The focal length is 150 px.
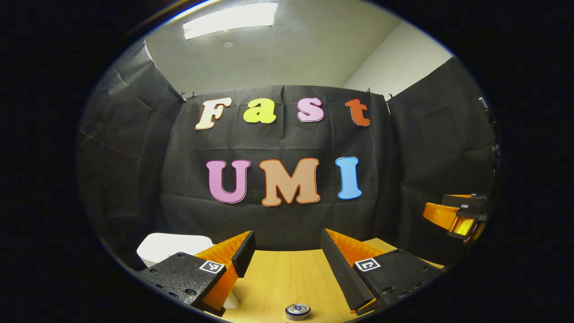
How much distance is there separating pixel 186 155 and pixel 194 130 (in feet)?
0.725

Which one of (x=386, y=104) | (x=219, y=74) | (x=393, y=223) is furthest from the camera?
(x=219, y=74)

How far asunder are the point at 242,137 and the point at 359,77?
5.881ft

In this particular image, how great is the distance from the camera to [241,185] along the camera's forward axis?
0.788 metres

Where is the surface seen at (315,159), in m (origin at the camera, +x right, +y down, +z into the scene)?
(0.166, -0.017, 0.792)

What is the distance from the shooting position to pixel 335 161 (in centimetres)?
77.3

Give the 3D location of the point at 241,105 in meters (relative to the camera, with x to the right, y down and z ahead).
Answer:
(-0.335, -0.478, 0.925)

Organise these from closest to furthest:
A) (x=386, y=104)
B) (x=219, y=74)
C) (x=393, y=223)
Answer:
(x=393, y=223), (x=386, y=104), (x=219, y=74)

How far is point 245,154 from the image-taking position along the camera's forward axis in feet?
2.724

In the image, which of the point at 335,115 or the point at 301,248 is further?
the point at 335,115

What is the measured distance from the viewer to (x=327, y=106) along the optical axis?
869mm

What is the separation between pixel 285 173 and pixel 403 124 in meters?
0.849

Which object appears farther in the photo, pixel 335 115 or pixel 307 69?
pixel 307 69

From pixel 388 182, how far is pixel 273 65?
2.144 metres

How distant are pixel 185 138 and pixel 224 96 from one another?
1.597 feet

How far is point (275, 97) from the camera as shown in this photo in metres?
0.940

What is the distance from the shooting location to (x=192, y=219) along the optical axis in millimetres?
701

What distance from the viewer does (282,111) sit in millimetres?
902

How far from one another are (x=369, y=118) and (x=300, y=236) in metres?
0.977

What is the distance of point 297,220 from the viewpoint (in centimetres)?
74.5

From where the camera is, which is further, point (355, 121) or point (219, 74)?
point (219, 74)

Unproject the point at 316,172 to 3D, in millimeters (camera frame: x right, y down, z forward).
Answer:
(169, 63, 782)

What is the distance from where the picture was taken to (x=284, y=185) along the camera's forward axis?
784 mm
